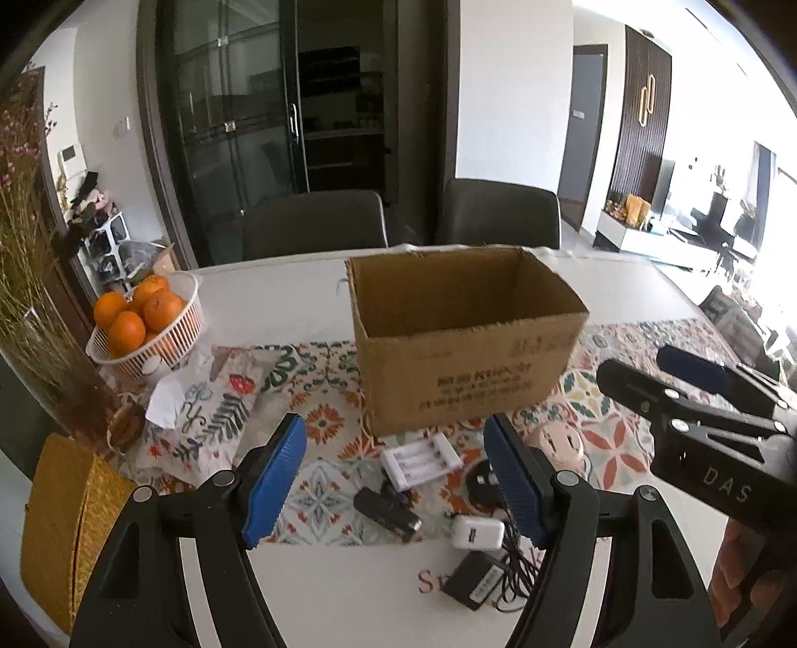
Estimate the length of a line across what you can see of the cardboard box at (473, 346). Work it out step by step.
Real size: about 20.2 cm
Opposite edges: (462, 249), (482, 416)
Size in the image = sqrt((482 - 462)^2 + (416 - 249)^2) = 168 px
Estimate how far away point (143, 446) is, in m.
0.26
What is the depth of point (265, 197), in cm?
138.4
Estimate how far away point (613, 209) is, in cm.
201.0
